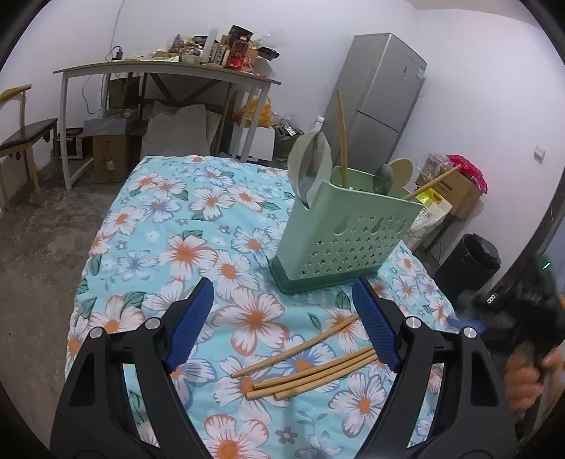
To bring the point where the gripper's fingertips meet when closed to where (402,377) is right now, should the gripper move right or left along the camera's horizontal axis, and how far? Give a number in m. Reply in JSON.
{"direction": "right", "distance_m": 0.035}

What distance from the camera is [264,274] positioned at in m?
0.255

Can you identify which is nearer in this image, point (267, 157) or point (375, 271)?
point (375, 271)

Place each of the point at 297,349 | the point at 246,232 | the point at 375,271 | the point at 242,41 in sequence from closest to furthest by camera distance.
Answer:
the point at 297,349 < the point at 246,232 < the point at 375,271 < the point at 242,41

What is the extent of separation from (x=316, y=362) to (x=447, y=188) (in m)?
1.594

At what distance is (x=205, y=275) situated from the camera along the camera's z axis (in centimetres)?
20.6

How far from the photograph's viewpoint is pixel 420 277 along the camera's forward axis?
0.348 m

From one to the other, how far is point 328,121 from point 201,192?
2114 mm

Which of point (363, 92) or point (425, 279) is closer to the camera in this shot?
point (425, 279)

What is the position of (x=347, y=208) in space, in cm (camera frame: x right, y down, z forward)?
(5.9, -1.5, 19.6)

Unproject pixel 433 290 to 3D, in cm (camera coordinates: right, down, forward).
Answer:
(29.0, 12.7, 33.2)

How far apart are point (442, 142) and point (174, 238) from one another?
2179mm

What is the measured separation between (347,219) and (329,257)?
5.5 centimetres

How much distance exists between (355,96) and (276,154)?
95.9cm

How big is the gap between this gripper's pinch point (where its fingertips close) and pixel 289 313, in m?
0.093

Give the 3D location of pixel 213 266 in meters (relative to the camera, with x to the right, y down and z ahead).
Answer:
(-0.075, 0.045, 0.219)

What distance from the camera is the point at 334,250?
0.234 metres

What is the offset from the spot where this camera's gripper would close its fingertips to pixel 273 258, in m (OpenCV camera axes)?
(-0.014, 0.011, 0.155)

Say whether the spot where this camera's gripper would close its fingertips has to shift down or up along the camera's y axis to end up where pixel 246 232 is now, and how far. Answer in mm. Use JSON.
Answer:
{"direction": "up", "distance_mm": 25}

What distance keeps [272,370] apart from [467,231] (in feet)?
6.075

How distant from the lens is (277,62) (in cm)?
172.3

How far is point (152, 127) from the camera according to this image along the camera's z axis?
103.3cm

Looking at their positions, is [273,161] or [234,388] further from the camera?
[273,161]

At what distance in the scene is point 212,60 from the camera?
97.9 cm

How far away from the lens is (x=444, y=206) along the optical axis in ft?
3.866

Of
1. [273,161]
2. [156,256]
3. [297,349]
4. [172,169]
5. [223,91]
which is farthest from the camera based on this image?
[273,161]

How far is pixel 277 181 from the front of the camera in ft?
1.447
